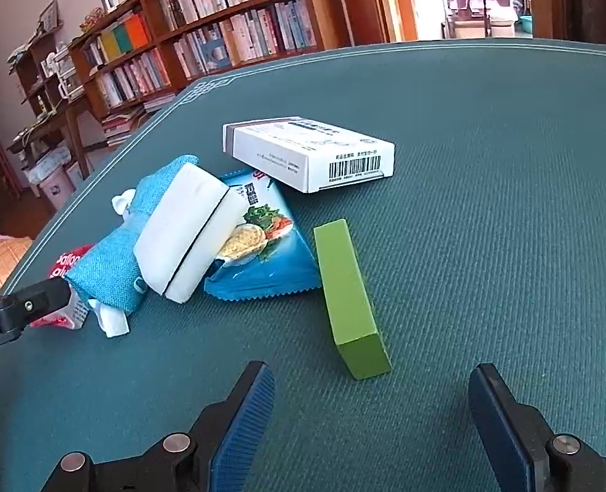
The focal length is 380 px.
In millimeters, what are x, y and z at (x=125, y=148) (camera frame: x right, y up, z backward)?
(-238, 128, -450)

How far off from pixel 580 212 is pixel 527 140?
7.3 centimetres

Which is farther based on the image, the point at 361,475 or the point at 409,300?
the point at 409,300

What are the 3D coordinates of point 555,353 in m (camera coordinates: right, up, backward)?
(0.091, -0.039, -0.111)

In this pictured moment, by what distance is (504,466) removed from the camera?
6.9cm

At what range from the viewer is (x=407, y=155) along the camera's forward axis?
22.7 centimetres

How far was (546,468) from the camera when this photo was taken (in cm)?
5.6

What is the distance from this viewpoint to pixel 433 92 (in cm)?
28.3

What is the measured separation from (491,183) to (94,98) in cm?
241.3

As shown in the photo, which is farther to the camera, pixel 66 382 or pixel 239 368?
pixel 66 382

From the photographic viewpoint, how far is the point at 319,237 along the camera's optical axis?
0.505ft

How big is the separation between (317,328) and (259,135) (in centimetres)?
12.0

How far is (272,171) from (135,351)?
123 mm

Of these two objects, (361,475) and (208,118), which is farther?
(208,118)

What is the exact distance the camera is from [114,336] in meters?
0.200

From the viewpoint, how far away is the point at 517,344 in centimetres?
12.0

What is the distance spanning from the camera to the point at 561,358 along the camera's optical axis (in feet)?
0.356
